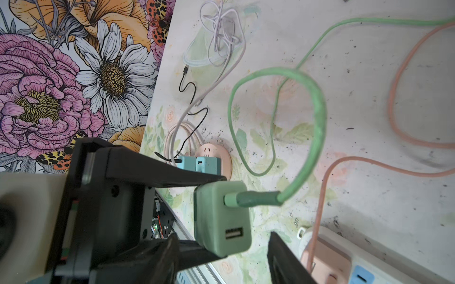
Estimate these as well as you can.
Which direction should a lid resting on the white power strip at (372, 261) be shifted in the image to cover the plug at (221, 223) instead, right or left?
Left

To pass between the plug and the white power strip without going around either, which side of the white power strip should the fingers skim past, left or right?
Left

